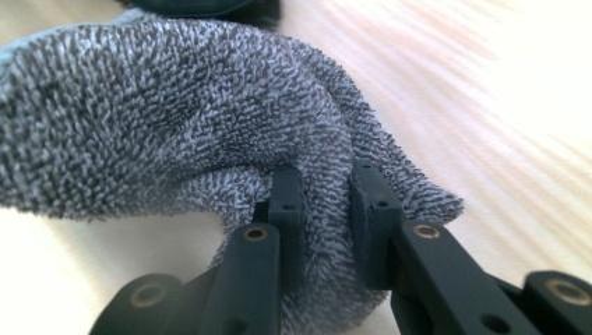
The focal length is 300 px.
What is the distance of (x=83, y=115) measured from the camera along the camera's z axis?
0.246 feet

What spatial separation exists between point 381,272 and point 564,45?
156 millimetres

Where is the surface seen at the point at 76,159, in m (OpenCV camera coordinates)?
(-0.056, -0.002, 0.077)

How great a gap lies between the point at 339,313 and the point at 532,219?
94 millimetres

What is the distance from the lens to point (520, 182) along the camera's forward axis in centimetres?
12.6

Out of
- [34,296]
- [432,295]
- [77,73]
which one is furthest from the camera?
[34,296]

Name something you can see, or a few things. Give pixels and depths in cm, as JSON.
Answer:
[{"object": "grey towel", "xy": [173, 119], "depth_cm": 8.2}]

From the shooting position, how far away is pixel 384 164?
97mm

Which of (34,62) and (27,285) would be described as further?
(27,285)

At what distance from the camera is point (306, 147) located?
87mm

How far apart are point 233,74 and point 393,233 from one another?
0.060m

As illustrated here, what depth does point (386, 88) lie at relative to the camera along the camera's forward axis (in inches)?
5.38

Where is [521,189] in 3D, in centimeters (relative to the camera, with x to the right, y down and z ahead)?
(9.4, 0.9, 12.5)

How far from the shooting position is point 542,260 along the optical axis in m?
0.117

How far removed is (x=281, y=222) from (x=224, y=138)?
0.031m

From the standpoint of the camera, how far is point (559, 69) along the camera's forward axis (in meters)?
0.142

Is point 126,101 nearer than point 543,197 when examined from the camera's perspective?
Yes

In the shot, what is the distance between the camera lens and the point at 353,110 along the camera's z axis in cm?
10.1
